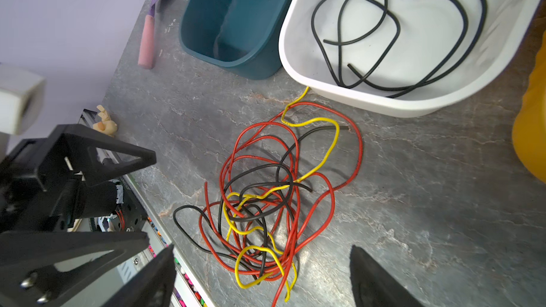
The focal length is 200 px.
Question: Facing the lens head-on, would the white plastic tray at 431,23 be off to your right or left?
Answer: left

Question: Measuring sideways from the white plastic tray at 431,23, which edge of the frame, left or right, could a ruler reach only in the longest distance?
Answer: left

